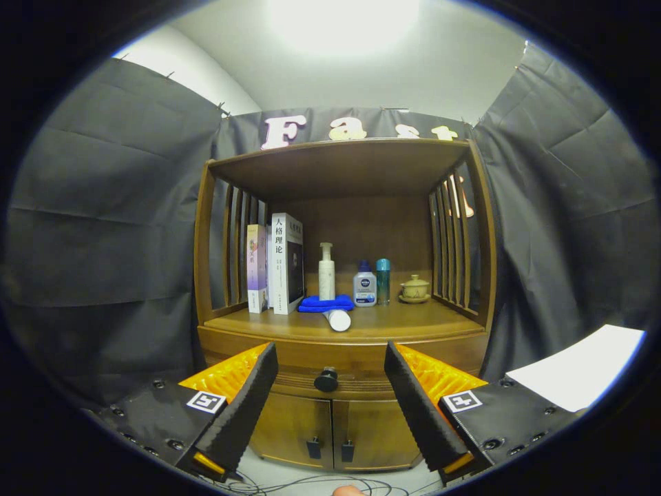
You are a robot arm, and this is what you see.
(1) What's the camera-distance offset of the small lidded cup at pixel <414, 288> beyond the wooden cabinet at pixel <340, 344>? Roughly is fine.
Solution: 9 in
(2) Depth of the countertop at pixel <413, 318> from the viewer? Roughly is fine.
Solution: 17 in
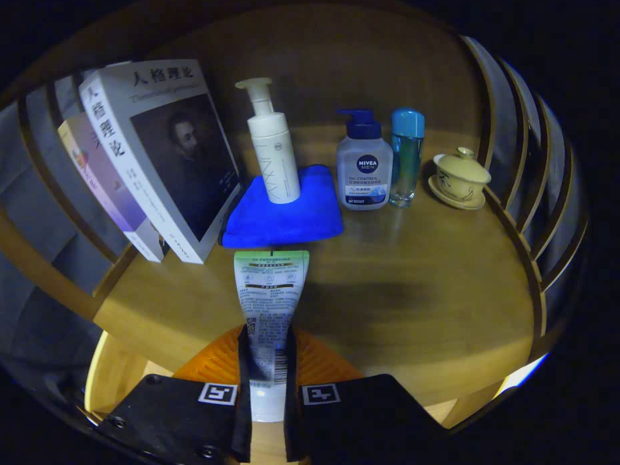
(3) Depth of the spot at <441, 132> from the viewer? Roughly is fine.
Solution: 10 in
